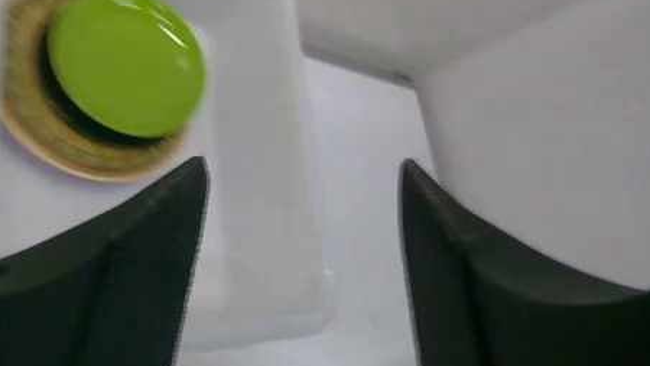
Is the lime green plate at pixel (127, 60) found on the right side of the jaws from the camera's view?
No
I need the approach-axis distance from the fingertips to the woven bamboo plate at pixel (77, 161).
~6.8 inches
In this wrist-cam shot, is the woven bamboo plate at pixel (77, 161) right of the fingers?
No
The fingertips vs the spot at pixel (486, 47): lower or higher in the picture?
Lower
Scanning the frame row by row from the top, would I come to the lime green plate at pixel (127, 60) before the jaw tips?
Yes
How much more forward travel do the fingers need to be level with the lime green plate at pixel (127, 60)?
~11.2 inches
